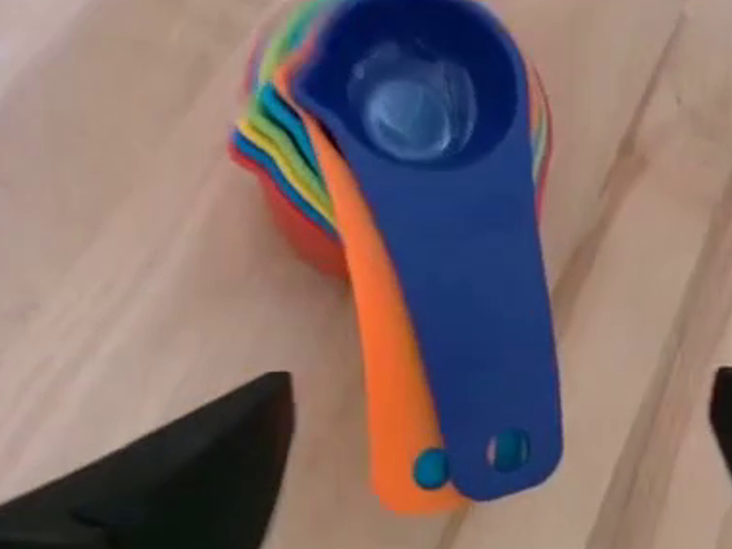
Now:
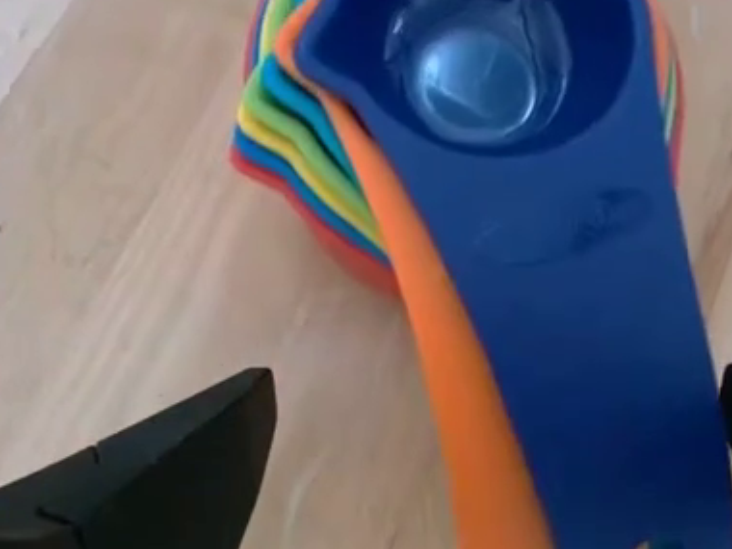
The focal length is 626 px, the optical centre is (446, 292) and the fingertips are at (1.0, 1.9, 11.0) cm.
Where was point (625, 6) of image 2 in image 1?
[513, 79]
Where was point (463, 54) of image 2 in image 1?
[402, 97]
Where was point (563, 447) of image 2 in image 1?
[451, 365]
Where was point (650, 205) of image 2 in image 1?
[519, 214]
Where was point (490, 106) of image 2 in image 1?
[418, 135]
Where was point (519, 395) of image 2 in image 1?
[428, 331]
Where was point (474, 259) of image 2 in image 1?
[403, 238]
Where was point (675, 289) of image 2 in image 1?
[525, 270]
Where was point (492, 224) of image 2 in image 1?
[416, 215]
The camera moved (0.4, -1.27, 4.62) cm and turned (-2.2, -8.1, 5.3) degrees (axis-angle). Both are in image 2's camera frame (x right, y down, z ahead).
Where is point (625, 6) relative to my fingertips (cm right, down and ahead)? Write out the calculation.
In image 1: (513, 79)
Lens distortion: small
With the camera's turn undone = (513, 79) rotated by (2.2, 8.1, -5.3) degrees = (584, 37)
Parallax in x = 584 − 625 = -41 px
Pixels from centre = 584 − 446 = 138 px
Depth = (focal length × move right − pixels from centre × move ahead) ÷ parallax = (626 × 0.4 − 138 × 4.62) ÷ (-41) = (250.4 − 637.56) ÷ (-41) = -387.16 ÷ (-41) = 9.4 cm
Right of the camera = (x − centre x) × depth ÷ focal length = (625 − 446) × 9.4 ÷ 626 = 2.7 cm
Down from the camera = (y − centre y) × depth ÷ focal length = (6 − 292) × 9.4 ÷ 626 = -4.3 cm
From the fingertips = (right, down, depth) − fingertips = (2.7, -4.3, 9.4) − (1.0, 1.9, 11.0) = (1.7, -6.2, -1.6) cm
Would closing now pinch that exact spot? no
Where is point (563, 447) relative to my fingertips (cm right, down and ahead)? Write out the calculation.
In image 1: (451, 365)
Lens distortion: small
With the camera's turn undone = (451, 365) rotated by (2.2, 8.1, -5.3) degrees = (546, 337)
Parallax in y = 337 − 447 = -110 px
Pixels from centre = 337 − 292 = 45 px
Depth = (focal length × move down − pixels from centre × move ahead) ÷ parallax = (626 × (-1.27) − 45 × 4.62) ÷ (-110) = (-795.02 − 207.9) ÷ (-110) = -1002.92 ÷ (-110) = 9.1 cm
Right of the camera = (x − centre x) × depth ÷ focal length = (563 − 446) × 9.1 ÷ 626 = 1.7 cm
Down from the camera = (y − centre y) × depth ÷ focal length = (447 − 292) × 9.1 ÷ 626 = 2.3 cm
From the fingertips = (right, down, depth) − fingertips = (1.7, 2.3, 9.1) − (1.0, 1.9, 11.0) = (0.7, 0.4, -1.9) cm
Would closing now pinch that exact spot? yes
